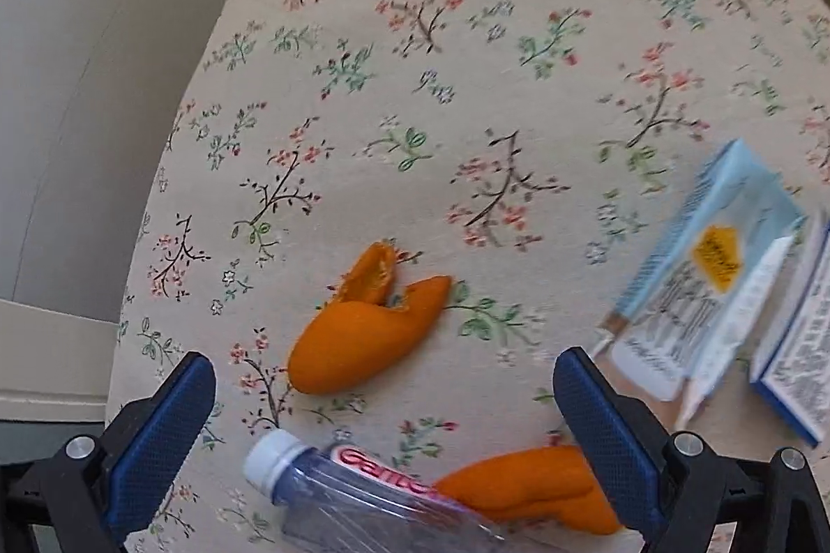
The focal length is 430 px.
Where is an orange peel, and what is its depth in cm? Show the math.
Pixel: (362, 335)
Edge pixels: (330, 300), (406, 357)
Span in pixels = √((406 - 330)² + (357 - 300)²) = 95 px
Real span ≈ 4.1 cm
Depth = focal length × real span / span in pixels = 430 × 4.1 / 95 = 18.6 cm
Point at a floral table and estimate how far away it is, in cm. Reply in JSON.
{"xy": [463, 70], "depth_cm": 20.4}
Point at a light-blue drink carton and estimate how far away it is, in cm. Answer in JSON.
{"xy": [700, 279], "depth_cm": 12.7}
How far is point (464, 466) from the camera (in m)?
0.165
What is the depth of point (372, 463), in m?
0.147
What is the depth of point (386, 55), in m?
0.225
